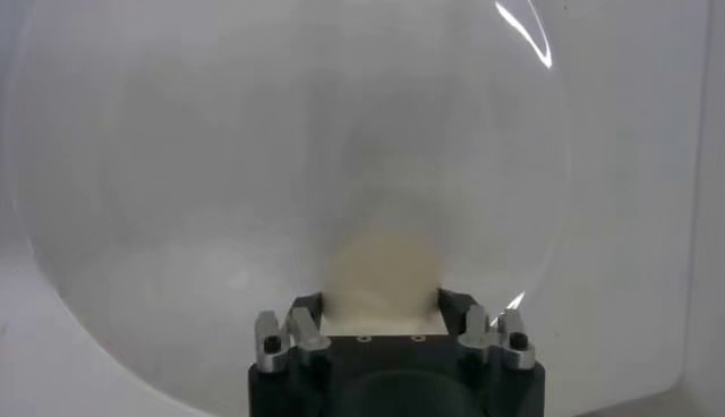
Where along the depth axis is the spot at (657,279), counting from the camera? Around 32.7cm.
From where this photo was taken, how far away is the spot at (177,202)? About 20.6cm.
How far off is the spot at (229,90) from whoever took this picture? 20.8cm.
